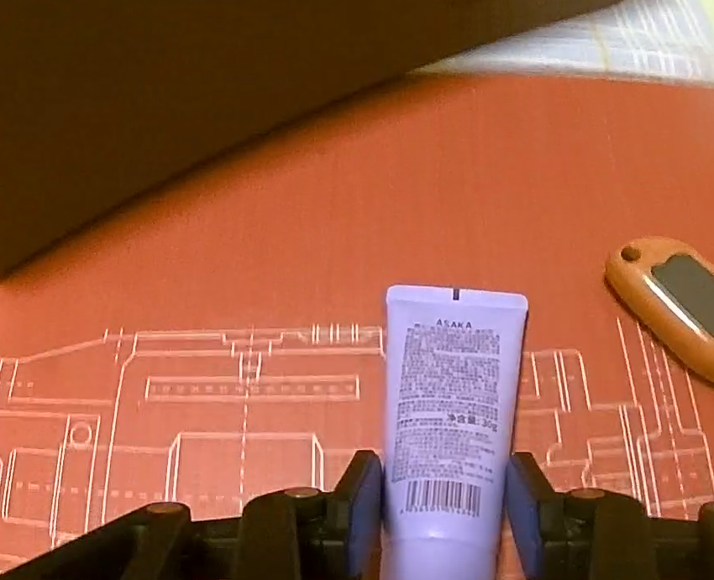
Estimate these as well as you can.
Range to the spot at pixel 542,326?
19.9 cm

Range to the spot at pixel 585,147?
24.1 cm

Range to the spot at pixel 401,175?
23.7 cm

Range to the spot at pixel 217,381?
19.7 cm

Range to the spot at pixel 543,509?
10.8 cm

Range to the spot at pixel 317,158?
24.5 cm

